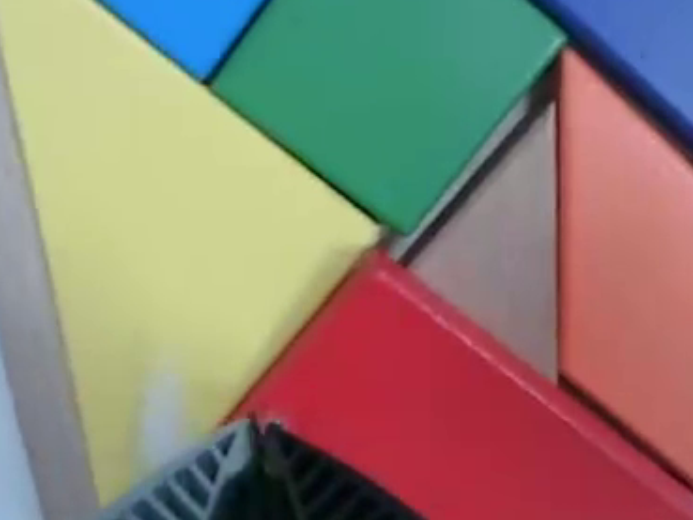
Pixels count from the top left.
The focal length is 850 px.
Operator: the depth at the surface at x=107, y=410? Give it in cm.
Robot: Approximately 12.8 centimeters
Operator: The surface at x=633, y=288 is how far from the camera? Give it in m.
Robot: Approximately 0.128 meters
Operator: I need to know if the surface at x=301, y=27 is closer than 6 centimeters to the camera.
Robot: No
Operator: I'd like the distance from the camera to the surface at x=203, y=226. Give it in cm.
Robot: Approximately 12.1 centimeters
